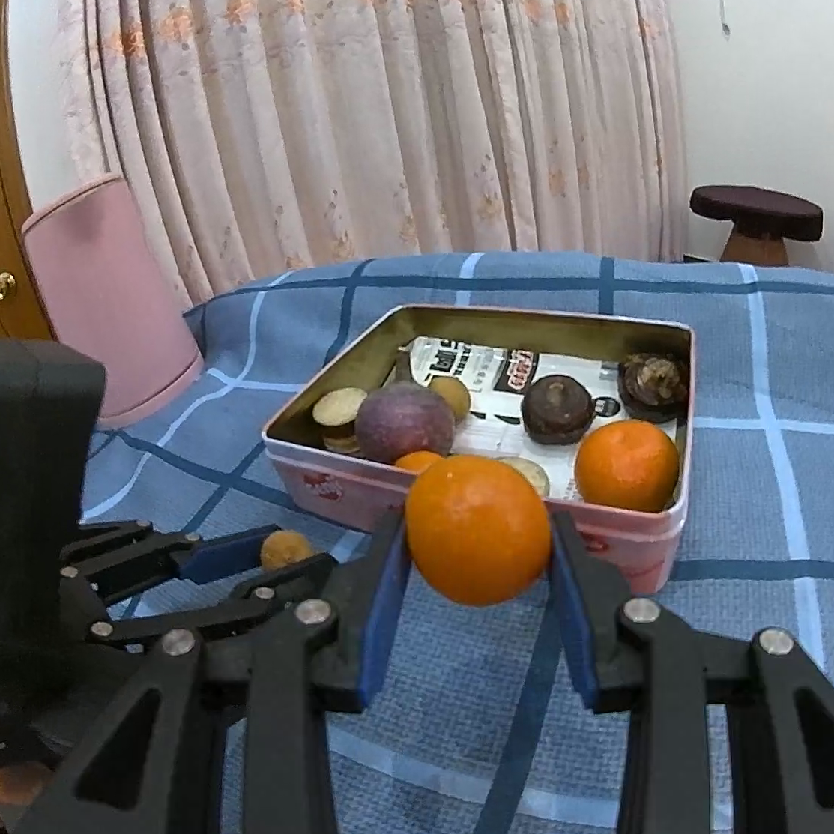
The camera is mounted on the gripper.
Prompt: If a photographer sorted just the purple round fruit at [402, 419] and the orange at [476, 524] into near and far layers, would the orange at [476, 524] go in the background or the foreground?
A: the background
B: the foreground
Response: B: the foreground

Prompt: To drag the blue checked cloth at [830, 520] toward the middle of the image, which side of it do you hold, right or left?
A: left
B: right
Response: A: left

